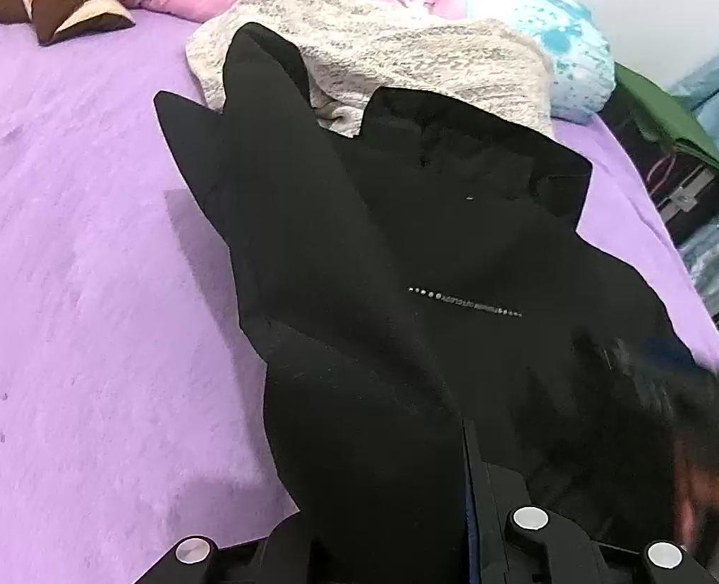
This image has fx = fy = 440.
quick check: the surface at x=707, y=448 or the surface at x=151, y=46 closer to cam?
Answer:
the surface at x=707, y=448
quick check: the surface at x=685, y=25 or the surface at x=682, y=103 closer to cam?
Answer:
the surface at x=685, y=25
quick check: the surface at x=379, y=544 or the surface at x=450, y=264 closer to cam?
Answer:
the surface at x=379, y=544
